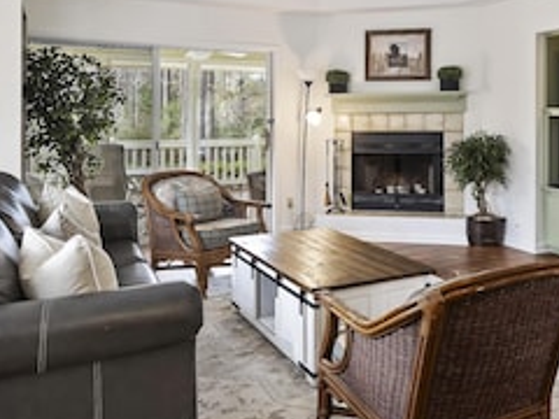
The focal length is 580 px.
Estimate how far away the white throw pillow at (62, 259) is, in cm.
208.2
